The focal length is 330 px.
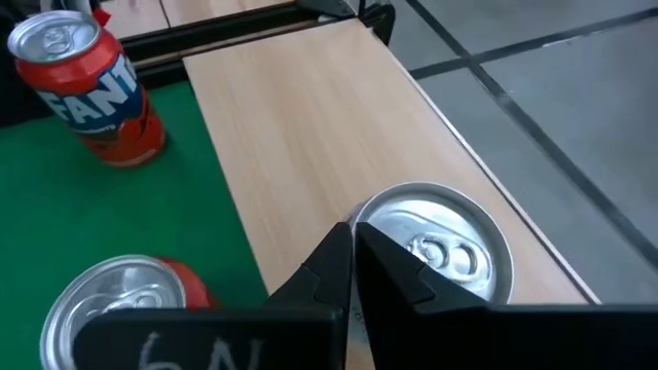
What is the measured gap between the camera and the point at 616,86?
1.618m

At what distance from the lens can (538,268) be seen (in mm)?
233

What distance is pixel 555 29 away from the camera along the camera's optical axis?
6.059ft

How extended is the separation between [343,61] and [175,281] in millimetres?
265

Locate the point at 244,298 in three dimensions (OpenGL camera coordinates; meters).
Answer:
(-0.063, -0.088, -0.253)

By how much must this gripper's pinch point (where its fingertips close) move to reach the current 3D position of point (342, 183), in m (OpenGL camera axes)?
(0.001, 0.018, -0.152)

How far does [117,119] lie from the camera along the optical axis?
0.830 ft

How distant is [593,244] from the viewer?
1.175 m

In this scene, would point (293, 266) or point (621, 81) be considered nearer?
point (293, 266)

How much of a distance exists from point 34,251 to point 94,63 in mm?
160

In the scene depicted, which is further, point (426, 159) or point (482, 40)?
point (482, 40)

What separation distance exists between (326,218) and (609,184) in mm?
1546

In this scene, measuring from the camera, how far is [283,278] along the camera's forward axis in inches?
8.70

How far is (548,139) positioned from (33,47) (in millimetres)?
1655

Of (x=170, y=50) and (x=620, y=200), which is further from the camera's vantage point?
(x=620, y=200)

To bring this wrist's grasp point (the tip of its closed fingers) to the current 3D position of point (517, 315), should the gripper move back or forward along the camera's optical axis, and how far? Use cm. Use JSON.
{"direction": "back", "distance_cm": 7.4}

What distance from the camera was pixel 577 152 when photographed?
1387 millimetres

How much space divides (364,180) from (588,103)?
1789 millimetres

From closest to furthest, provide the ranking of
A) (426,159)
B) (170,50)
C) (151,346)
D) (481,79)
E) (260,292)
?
(151,346), (260,292), (426,159), (170,50), (481,79)

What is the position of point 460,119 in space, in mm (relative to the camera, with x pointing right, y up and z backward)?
(573, 273, -1447)

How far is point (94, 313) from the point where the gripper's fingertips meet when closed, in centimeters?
11.4

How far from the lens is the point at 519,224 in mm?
251

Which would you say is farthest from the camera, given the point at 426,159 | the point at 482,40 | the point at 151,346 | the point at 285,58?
the point at 482,40

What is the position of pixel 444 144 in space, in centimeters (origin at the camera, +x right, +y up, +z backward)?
(10.0, 3.3, -28.7)

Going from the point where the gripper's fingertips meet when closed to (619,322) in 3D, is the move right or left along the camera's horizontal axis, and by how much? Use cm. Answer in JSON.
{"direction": "right", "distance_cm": 2.1}

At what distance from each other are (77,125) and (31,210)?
3.86 inches

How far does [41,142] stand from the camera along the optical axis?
12.38 inches
